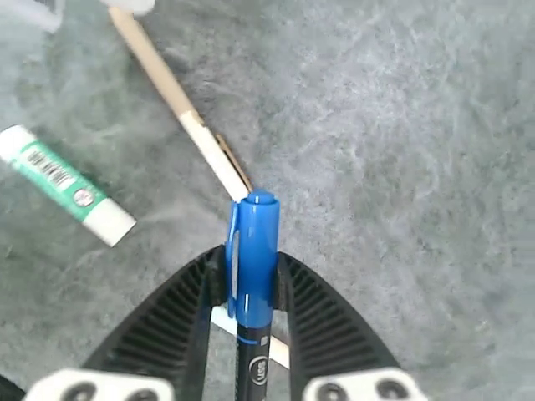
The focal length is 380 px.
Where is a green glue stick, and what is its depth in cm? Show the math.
Position in the image: (22, 150)
Edge pixels: (52, 197), (74, 170)
Size in pixels = sqrt((74 - 52)**2 + (197 - 170)**2) = 35 px
True size ~ 1.9 cm
Distance from the camera = focal length * true size / size in pixels = 380 * 1.9 / 35 = 20.6 cm
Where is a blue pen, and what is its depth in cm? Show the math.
Position in the image: (255, 216)
Edge pixels: (228, 294), (272, 296)
Size in pixels = sqrt((272 - 228)**2 + (296 - 294)**2) = 44 px
True size ~ 1.5 cm
Distance from the camera = focal length * true size / size in pixels = 380 * 1.5 / 44 = 13.0 cm
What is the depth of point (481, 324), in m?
0.258
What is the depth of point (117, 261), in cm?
23.6
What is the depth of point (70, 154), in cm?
22.0
